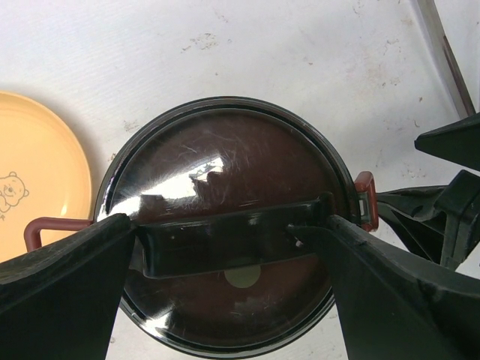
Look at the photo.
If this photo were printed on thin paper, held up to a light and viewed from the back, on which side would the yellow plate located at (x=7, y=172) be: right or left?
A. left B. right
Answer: B
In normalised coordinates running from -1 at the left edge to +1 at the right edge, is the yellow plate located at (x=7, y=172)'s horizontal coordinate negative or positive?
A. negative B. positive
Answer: A
